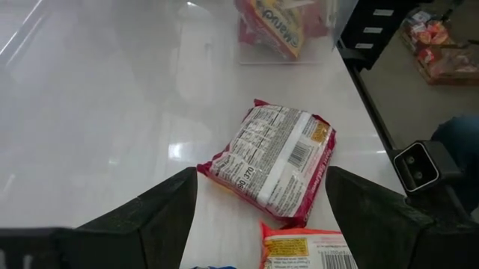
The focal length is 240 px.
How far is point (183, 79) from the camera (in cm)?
33.9
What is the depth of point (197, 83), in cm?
33.6
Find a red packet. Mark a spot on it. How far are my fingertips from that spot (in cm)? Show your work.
Where the fingertips would meet: pixel (263, 179), depth ≈ 11.0 cm
Red packet: pixel (273, 161), depth ≈ 23.6 cm
Ahead = object depth - fingertip depth = 23.6 - 11.0 = 12.6 cm
Right of the fingertips ≈ 2.1 cm
Down from the fingertips ≈ 0.5 cm
Straight-line distance = √(ahead² + right² + down²) = √(12.6² + 2.1² + 0.5²) = 12.8 cm
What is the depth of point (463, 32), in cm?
189.3
